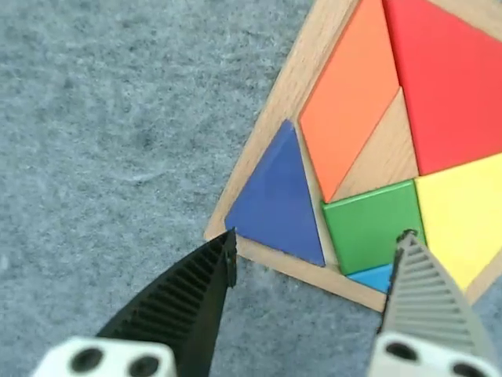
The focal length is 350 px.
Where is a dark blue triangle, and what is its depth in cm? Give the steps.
Pixel: (278, 204)
Opposite edges: (230, 209), (309, 192)
Span in the image = √((309 − 230)² + (209 − 192)²) = 81 px
Real span ≈ 3.3 cm
Depth = focal length × real span / span in the image = 350 × 3.3 / 81 = 14.3 cm
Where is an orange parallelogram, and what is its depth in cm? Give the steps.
Pixel: (349, 103)
Opposite edges: (317, 82), (382, 116)
Span in the image = √((382 − 317)² + (116 − 82)²) = 73 px
Real span ≈ 2.6 cm
Depth = focal length × real span / span in the image = 350 × 2.6 / 73 = 12.5 cm
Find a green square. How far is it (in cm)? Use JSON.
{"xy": [369, 224], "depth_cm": 14.0}
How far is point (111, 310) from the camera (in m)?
0.174
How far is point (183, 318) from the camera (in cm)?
8.9
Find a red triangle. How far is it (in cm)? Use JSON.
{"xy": [447, 78], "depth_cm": 11.8}
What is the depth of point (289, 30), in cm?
12.2
